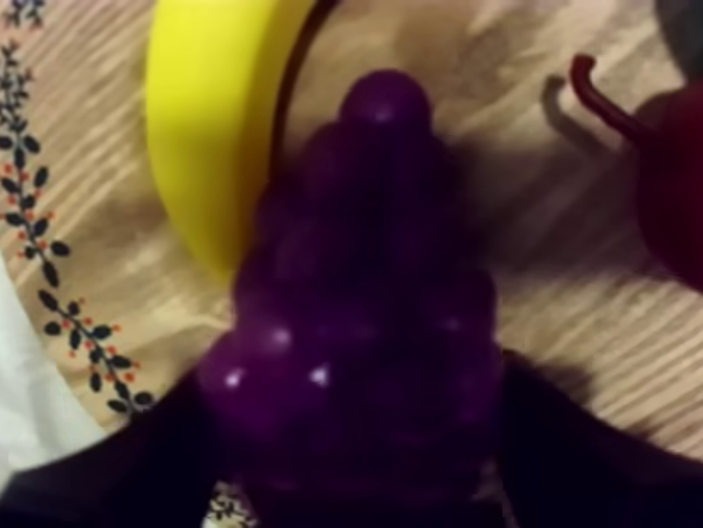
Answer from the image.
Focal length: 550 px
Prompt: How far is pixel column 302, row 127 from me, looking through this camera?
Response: 140mm.

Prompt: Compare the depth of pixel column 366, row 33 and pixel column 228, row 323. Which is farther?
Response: Pixel column 228, row 323.

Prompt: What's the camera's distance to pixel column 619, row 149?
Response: 126mm.

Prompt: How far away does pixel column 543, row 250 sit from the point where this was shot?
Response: 138mm.

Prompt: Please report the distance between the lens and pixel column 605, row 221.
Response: 132mm.

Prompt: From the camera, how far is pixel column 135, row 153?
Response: 150mm.

